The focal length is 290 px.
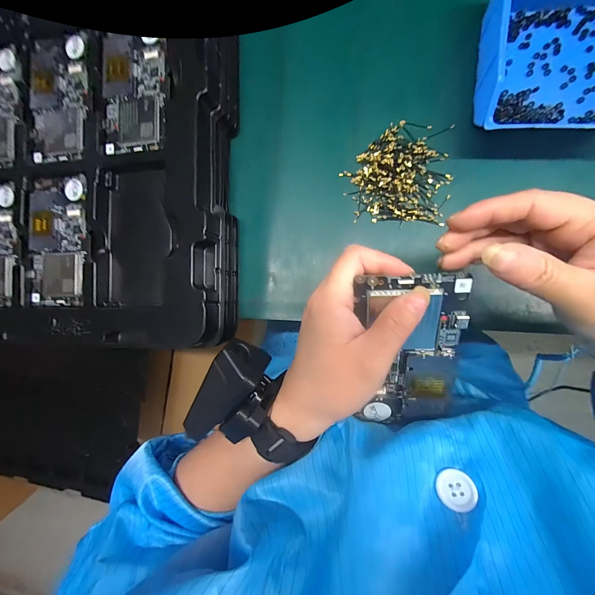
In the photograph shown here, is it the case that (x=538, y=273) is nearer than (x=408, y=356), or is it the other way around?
(x=538, y=273)

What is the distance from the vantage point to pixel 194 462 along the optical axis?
240 mm

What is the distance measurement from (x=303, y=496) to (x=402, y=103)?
0.33m

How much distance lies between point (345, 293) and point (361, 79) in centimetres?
23.8

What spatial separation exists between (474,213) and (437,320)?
0.06m

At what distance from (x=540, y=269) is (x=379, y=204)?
153mm

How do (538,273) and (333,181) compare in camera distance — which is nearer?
(538,273)

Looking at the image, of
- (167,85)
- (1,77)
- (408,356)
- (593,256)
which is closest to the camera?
(593,256)

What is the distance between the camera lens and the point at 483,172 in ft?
0.82

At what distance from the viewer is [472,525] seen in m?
0.15

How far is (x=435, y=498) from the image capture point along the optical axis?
156mm

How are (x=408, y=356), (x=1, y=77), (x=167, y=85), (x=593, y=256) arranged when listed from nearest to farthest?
(x=593, y=256) → (x=408, y=356) → (x=167, y=85) → (x=1, y=77)

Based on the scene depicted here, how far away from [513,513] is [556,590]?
0.03m

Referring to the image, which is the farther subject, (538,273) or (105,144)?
(105,144)

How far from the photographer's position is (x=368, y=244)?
0.866ft

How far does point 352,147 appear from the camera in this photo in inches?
10.58

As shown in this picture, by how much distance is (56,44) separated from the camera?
284 millimetres

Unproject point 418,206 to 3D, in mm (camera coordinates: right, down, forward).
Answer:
(109, -83, 257)

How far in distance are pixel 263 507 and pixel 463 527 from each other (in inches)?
4.18

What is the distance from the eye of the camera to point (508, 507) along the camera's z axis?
0.501ft

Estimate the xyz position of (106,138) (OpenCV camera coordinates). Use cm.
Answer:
(-18.3, -15.2, 27.4)

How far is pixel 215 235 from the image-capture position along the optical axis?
0.26 meters

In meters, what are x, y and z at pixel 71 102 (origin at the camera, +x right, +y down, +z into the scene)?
(-0.222, -0.191, 0.280)
